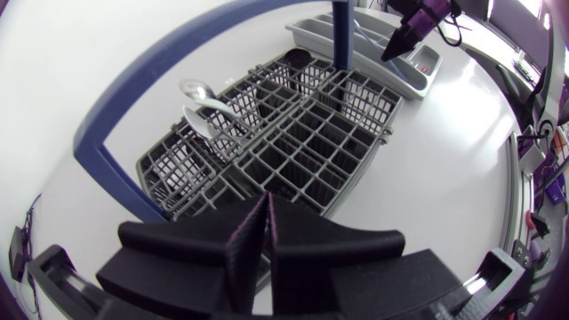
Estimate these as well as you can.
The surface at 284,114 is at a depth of 158 mm.
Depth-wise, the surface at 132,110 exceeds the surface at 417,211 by 194 mm.
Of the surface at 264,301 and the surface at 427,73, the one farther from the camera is the surface at 427,73.
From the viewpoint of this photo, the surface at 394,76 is 309 mm away.
